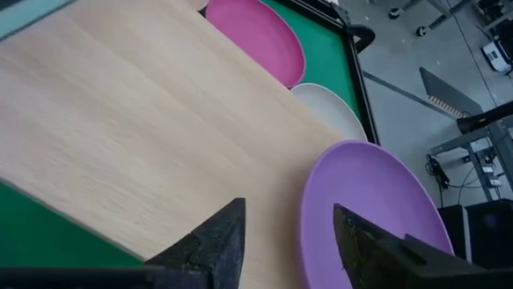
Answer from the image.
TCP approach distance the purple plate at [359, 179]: 16.0 centimetres
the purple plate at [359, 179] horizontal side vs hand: right
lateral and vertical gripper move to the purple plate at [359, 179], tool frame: right by 8.9 centimetres, down by 6.0 centimetres
